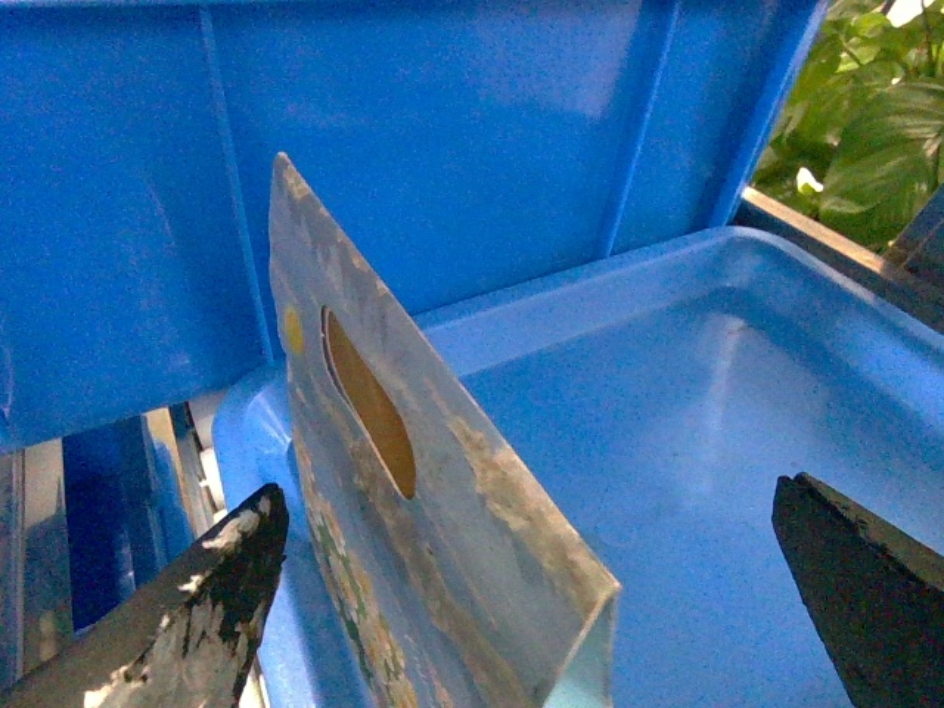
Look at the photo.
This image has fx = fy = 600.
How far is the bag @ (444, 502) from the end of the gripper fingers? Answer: 1.9 cm
